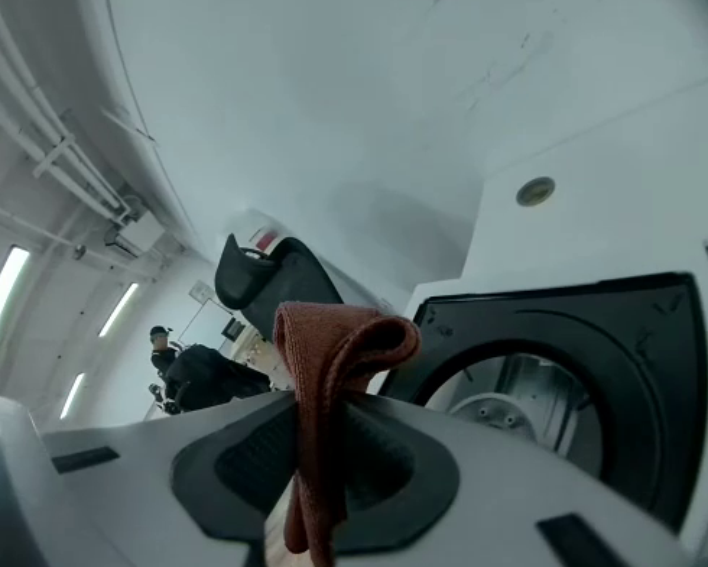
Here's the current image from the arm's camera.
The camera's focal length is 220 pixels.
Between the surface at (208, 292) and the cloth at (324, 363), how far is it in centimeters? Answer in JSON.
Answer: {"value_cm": 486.8}
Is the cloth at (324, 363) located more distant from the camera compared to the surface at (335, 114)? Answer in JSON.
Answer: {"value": false}
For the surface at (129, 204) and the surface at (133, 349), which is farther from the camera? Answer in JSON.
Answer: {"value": "surface at (133, 349)"}
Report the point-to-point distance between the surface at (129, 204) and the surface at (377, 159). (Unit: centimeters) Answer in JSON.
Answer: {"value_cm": 327.3}
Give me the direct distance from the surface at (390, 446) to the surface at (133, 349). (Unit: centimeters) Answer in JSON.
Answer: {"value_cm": 552.9}
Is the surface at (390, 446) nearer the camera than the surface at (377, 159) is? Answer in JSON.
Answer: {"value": true}
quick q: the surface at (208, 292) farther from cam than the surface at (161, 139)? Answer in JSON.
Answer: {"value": true}
